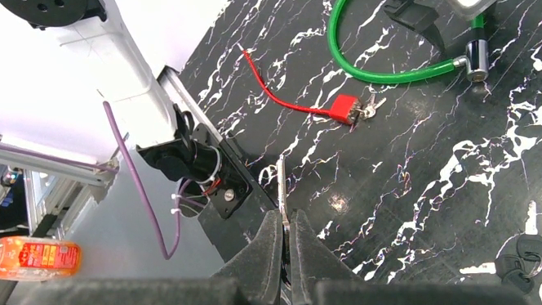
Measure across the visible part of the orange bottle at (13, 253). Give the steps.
Real span ≈ 8.6 cm
Edges: (13, 236), (13, 280)
Apparent span = 280 - 236 = 44 px
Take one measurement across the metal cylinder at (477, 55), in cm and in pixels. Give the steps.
Real span ≈ 4.4 cm
Edges: (477, 39), (477, 81)
Apparent span = 81 - 39 = 42 px
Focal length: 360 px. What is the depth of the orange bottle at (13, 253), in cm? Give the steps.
Distance = focal length × real span / apparent span = 360 × 8.6 / 44 = 70.4 cm
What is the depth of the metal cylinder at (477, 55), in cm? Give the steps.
Distance = focal length × real span / apparent span = 360 × 4.4 / 42 = 37.7 cm
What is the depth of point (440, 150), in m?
0.386
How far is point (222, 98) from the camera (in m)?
0.641
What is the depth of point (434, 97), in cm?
40.5
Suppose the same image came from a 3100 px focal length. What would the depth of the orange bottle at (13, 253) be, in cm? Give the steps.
Distance = focal length × real span / apparent span = 3100 × 8.6 / 44 = 605.9 cm
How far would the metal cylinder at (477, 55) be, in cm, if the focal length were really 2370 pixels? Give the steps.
Distance = focal length × real span / apparent span = 2370 × 4.4 / 42 = 248.3 cm
